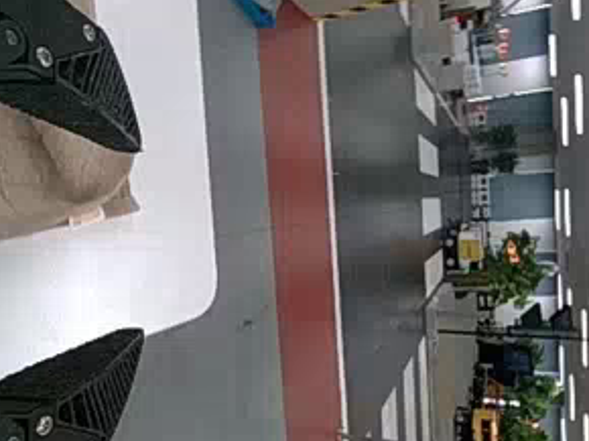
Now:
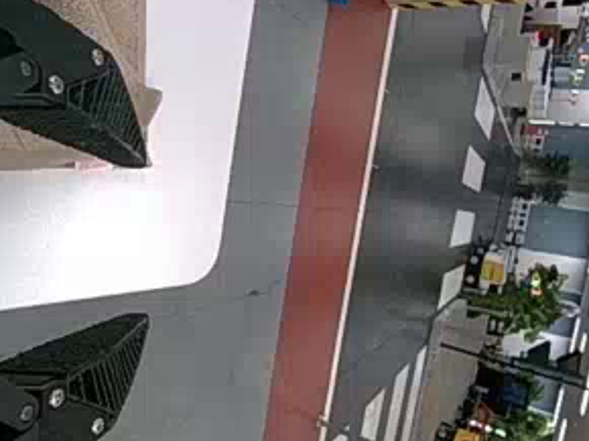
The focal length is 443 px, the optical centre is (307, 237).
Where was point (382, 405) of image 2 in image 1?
[397, 404]
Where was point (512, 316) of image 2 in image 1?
[498, 287]
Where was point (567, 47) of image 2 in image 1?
[486, 25]
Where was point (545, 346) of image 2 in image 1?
[535, 309]
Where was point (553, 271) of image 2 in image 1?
[525, 235]
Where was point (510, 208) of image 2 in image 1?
[471, 185]
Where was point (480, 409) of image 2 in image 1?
[490, 385]
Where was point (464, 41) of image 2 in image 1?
[390, 39]
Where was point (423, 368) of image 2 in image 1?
[427, 359]
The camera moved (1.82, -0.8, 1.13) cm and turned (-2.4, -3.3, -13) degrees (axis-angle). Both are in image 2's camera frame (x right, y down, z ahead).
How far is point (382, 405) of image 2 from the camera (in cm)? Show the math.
In image 1: (397, 404)
Lens distortion: small
Without the rotation = (397, 404) rotated by (2.4, 3.3, 13) degrees = (384, 404)
Parallax in x = 384 - 382 = 2 px, too small to triangulate
Depth: about 464.6 cm
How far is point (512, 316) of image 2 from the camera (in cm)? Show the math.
In image 1: (498, 287)
Lens distortion: small
Without the rotation = (498, 287) rotated by (2.4, 3.3, 13) degrees = (513, 315)
Parallax in x = 513 - 512 = 1 px, too small to triangulate
Depth: about 797.8 cm
